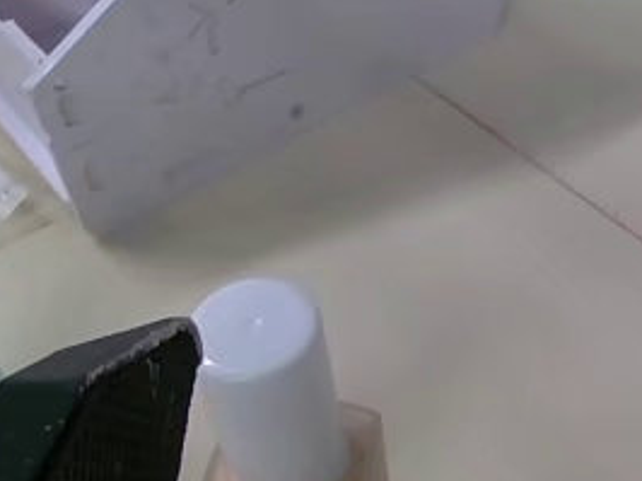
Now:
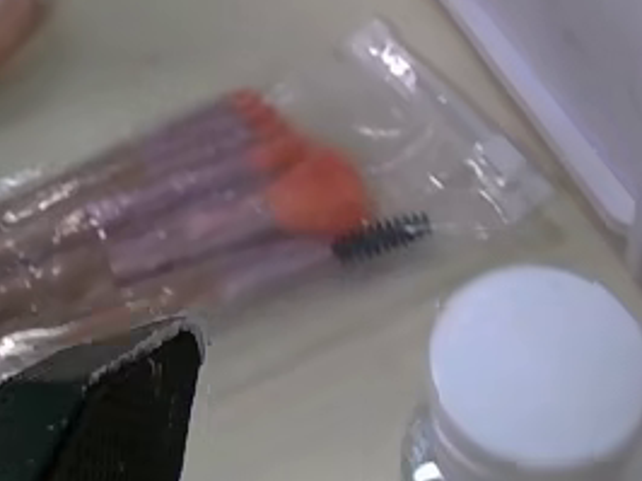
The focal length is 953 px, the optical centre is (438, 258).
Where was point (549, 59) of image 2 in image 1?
[16, 108]
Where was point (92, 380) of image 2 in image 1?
on the gripper
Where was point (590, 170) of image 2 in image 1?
[52, 175]
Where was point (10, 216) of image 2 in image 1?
out of view
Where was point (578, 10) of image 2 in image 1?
[10, 70]
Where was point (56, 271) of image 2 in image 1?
out of view
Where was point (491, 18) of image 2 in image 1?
out of view
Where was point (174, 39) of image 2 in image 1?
out of view
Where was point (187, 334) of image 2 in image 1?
on the gripper
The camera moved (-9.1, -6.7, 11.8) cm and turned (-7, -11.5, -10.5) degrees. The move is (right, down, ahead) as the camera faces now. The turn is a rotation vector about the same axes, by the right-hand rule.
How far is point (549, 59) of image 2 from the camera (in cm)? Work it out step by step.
Same point in image 1: (16, 108)
Lens distortion: small
Corrected for the turn = (16, 108) rotated by (7, 11.5, 10.5) degrees = (262, -57)
Parallax in x = 262 − 549 = -287 px
Pixels from centre = 262 − 438 = -176 px
Depth = (focal length × move right − pixels from centre × move ahead) / parallax = (953 × (-9.1) − (-176) × 11.8) / (-287) = (-8672.3 − (-2076.8)) / (-287) = -6595.5 / (-287) = 23.0 cm
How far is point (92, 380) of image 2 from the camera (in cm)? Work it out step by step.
Same point in image 1: it moves with the camera, so can't triangulate
Depth ≈ 7.4 cm
